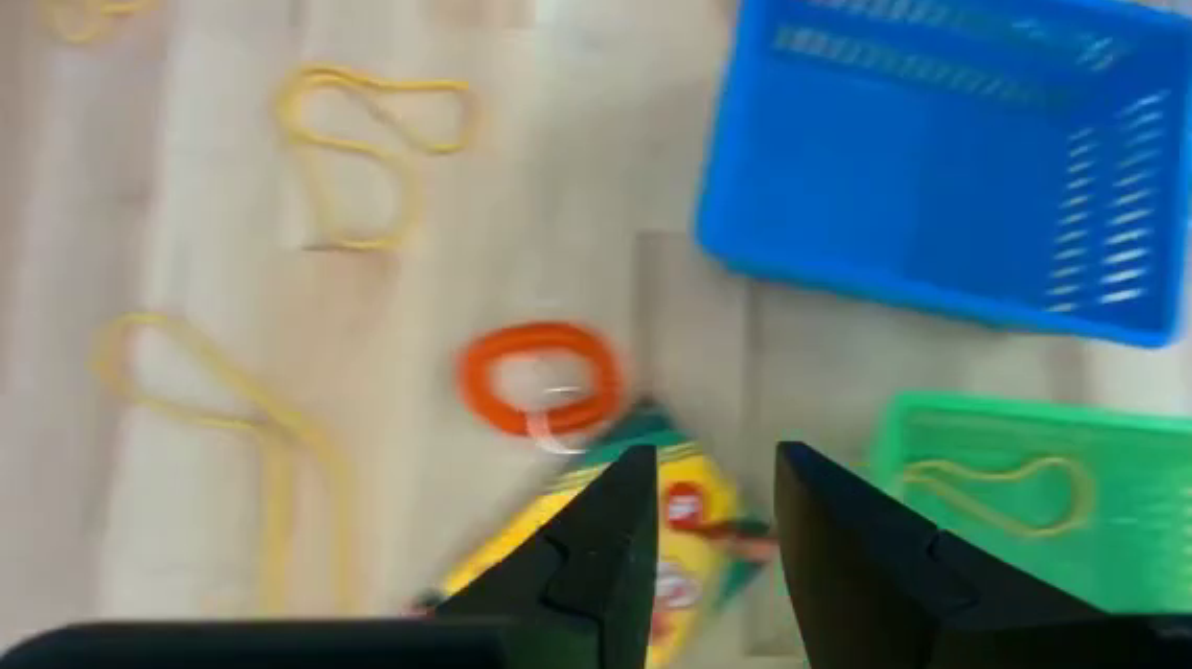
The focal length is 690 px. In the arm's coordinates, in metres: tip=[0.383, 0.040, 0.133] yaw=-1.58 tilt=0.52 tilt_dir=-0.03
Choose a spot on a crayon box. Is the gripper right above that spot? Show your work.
Crayon box: at (680, 550)
Where the gripper would land: (691, 484)
Error right in the image ≈ -0.004 m
Error up in the image ≈ -0.023 m
Image right, in the arm's axes = (cos(yaw), sin(yaw)) = (cos(-1.58), sin(-1.58)) = (-0.009, -1.000)
Image up, in the arm's axes = (-sin(yaw), cos(yaw)) = (1.000, -0.009)
Move = error right × image right + error up × image up = -0.004 × (-0.009, -1.000) + (-0.023) × (1.000, -0.009) = (-0.023, 0.004) m
New position = tip + move = (0.383, 0.040) + (-0.023, 0.004) = (0.360, 0.044) m
Length of the move = √((-0.023)² + 0.004²) = 0.023 m
Lined up (within 0.02 m)? 0.023 ≥ 0.02, so no
